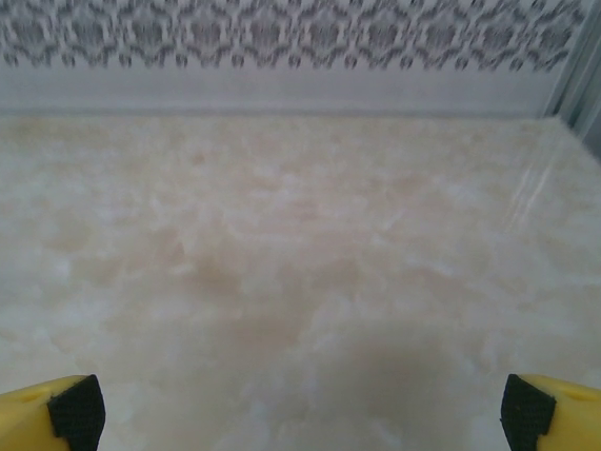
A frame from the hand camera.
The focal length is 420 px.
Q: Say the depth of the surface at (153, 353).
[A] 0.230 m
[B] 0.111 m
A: A
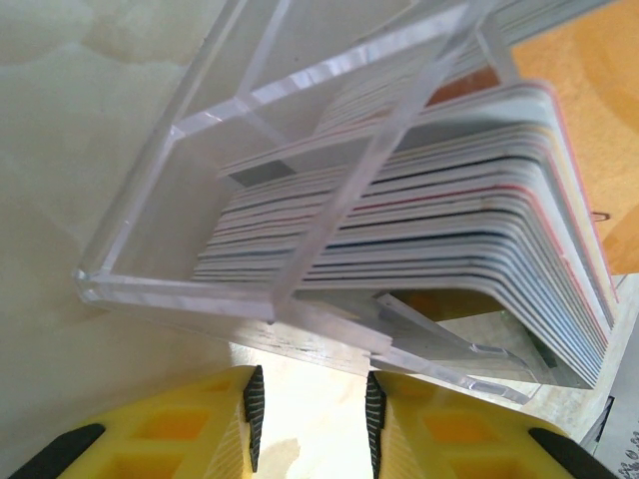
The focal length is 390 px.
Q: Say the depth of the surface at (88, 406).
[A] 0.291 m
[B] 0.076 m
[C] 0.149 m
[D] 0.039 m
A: B
